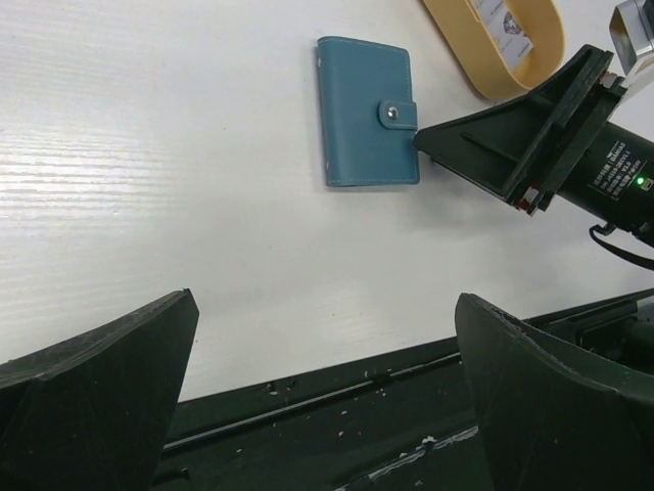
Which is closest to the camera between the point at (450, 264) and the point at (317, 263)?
point at (317, 263)
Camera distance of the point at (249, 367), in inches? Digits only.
11.5
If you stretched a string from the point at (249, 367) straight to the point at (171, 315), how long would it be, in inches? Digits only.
6.9
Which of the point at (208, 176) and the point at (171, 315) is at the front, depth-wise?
point at (171, 315)
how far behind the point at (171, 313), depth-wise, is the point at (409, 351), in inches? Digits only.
9.1
